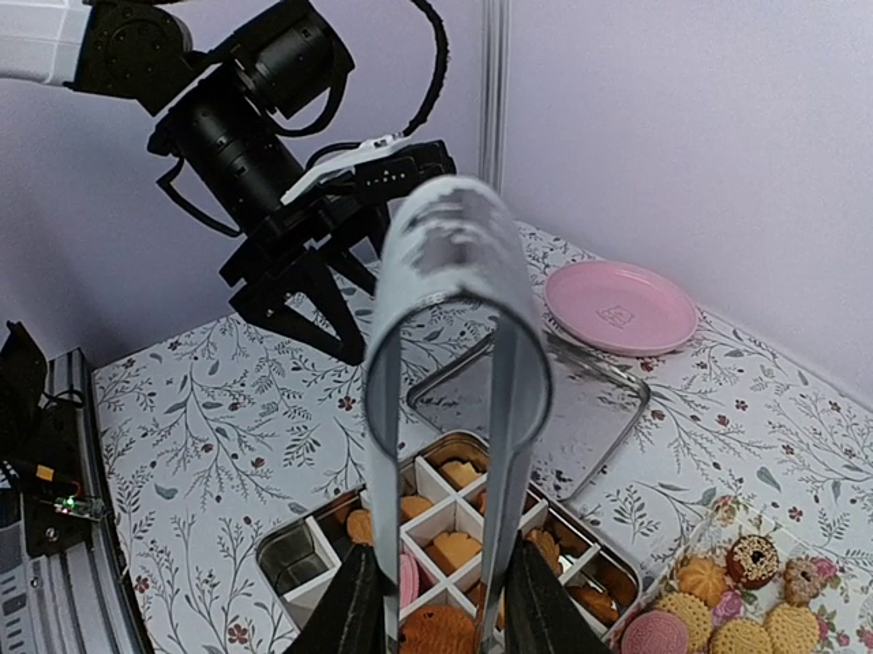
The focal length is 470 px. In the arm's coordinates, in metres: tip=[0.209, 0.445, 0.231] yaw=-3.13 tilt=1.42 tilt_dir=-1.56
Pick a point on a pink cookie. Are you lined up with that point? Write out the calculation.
Pink cookie: pixel (656, 632)
Going straight down, the gripper lands: below the picture
Gap right in the picture ≈ 0.134 m
Gap up in the picture ≈ 0.030 m
Picture right, in the arm's axes = (cos(yaw), sin(yaw)) = (cos(-3.13), sin(-3.13)) = (-1.000, -0.012)
Picture up, in the arm's axes = (-sin(yaw), cos(yaw)) = (0.012, -1.000)
Move = gap right * picture right + gap up * picture up = 0.134 * (-1.000, -0.012) + 0.030 * (0.012, -1.000) = (-0.134, -0.032) m
Goal = tip + move = (0.209, 0.445) + (-0.134, -0.032) = (0.075, 0.413) m
Length of the move = sqrt((-0.134)^2 + (-0.032)^2) = 0.138 m
Lined up (within 0.02 m)? 0.138 >= 0.02, so no
